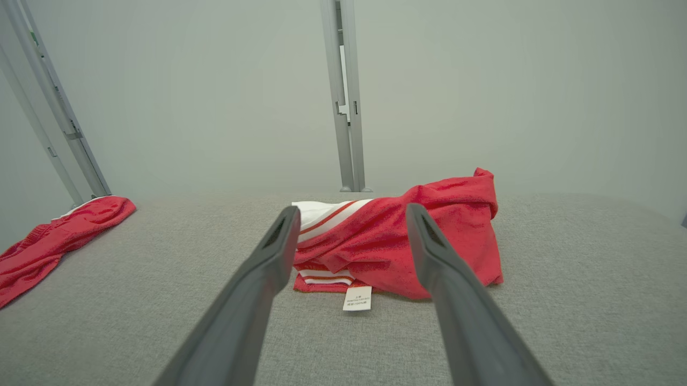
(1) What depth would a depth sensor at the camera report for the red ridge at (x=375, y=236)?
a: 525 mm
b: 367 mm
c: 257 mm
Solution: c
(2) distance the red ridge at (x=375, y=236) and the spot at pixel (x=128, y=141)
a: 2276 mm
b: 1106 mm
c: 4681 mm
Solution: b
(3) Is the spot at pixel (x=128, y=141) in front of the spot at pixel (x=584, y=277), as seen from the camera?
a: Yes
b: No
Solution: b
